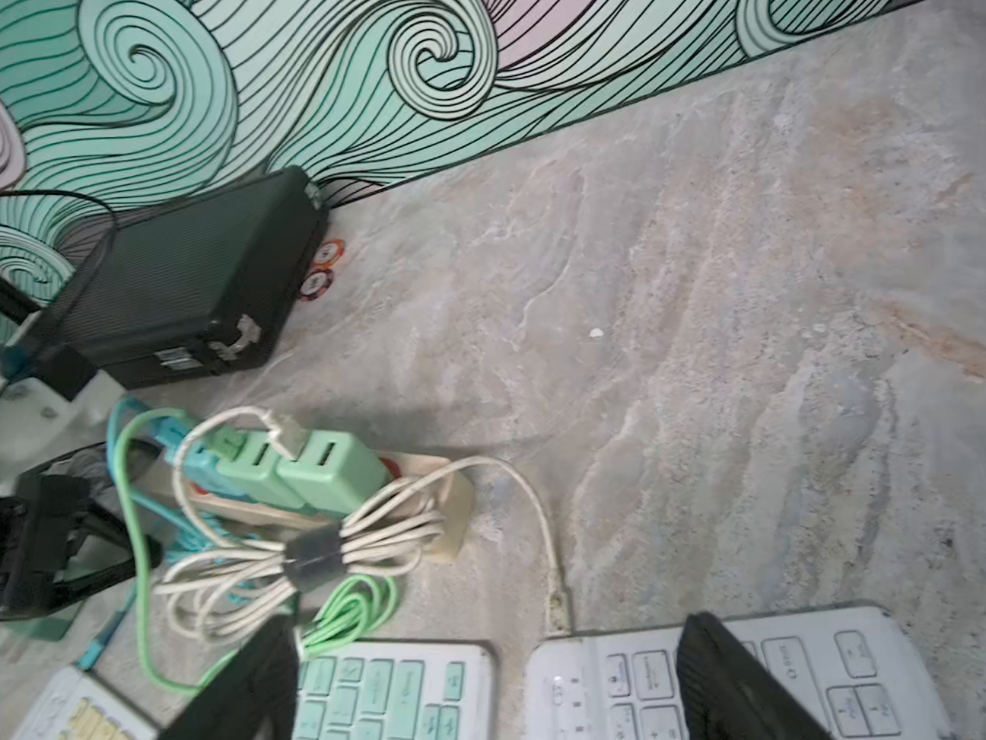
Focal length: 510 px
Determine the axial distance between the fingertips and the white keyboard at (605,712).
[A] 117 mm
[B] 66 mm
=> B
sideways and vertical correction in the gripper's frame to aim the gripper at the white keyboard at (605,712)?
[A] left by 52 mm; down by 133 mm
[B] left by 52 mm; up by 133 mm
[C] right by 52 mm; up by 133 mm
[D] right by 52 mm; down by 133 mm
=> D
